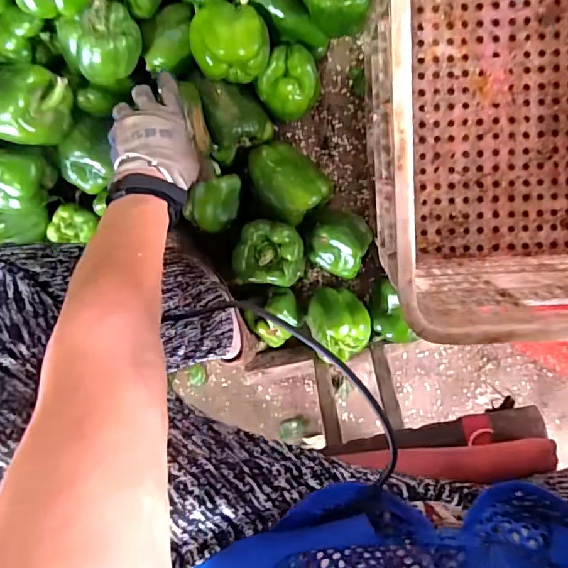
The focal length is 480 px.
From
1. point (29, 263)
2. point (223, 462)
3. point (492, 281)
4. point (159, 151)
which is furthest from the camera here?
point (492, 281)

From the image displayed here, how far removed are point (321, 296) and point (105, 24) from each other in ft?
1.37

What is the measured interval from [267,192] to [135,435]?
43.3 centimetres

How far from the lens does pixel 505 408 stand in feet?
1.47

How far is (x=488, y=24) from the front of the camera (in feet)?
1.95

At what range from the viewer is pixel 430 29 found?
0.60 meters

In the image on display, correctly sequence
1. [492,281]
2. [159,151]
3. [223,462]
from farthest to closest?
1. [492,281]
2. [159,151]
3. [223,462]

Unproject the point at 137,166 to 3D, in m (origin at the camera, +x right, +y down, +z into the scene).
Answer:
(-0.139, -0.115, 0.455)

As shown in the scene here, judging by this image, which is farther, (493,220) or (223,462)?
(493,220)

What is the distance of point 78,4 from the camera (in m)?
0.49

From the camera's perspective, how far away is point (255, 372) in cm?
71.3

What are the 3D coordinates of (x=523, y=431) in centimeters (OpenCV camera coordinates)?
(20.5, 12.3, 42.5)

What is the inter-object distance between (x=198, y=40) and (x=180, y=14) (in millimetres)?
80

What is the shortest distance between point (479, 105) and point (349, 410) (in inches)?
18.58

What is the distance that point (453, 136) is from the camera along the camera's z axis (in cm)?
63.2

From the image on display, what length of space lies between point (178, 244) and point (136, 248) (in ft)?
0.94

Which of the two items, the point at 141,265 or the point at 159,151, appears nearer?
the point at 141,265

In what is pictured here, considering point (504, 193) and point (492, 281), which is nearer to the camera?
point (492, 281)

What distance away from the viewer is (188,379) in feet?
2.45

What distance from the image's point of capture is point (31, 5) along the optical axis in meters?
0.48

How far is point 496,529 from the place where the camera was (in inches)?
11.47

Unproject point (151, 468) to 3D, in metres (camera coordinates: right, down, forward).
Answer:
(-0.057, 0.078, 0.224)

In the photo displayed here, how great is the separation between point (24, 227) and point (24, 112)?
6.65 inches
